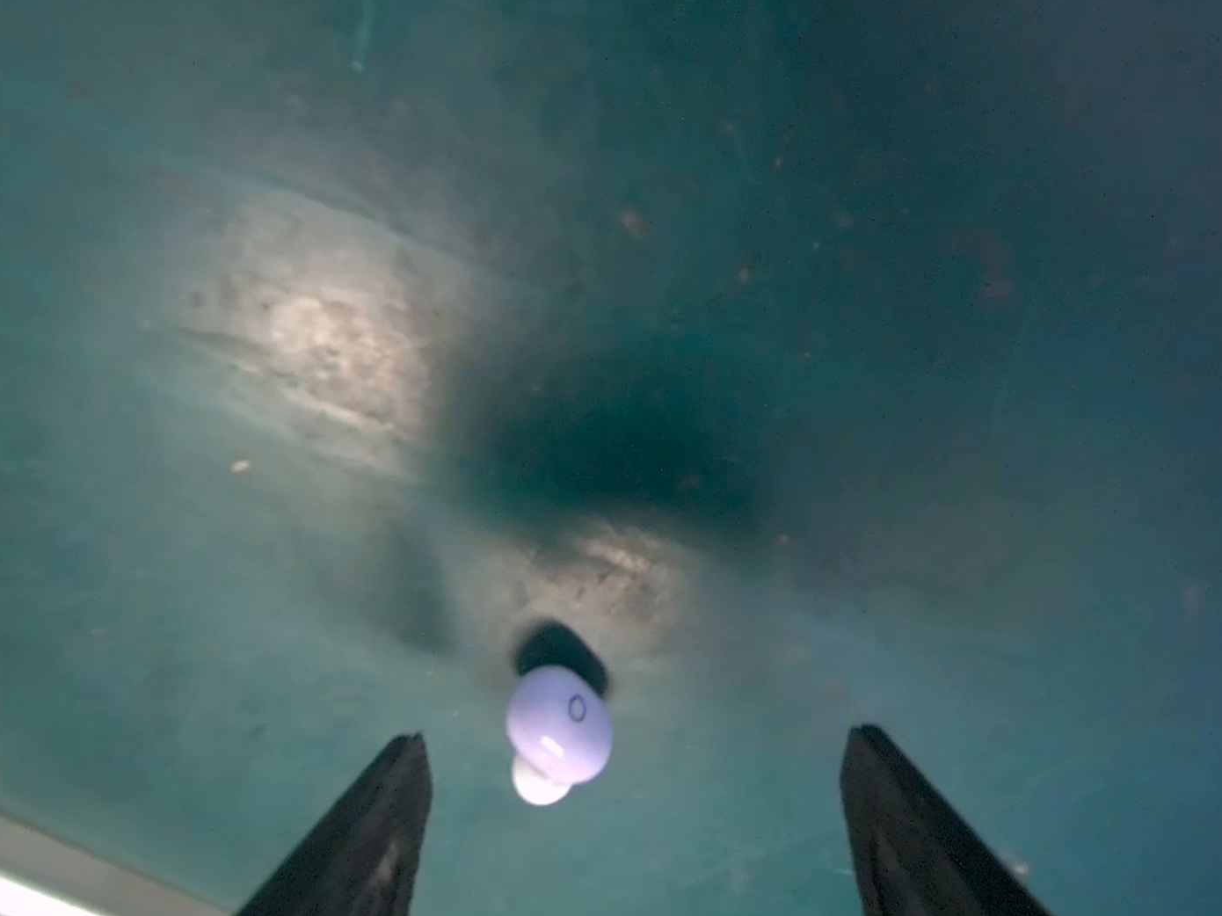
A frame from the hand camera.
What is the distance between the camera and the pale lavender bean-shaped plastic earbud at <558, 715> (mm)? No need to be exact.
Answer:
From the viewpoint of this photo, the pale lavender bean-shaped plastic earbud at <558, 715> is 103 millimeters away.
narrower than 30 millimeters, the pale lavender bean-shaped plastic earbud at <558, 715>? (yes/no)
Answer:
yes
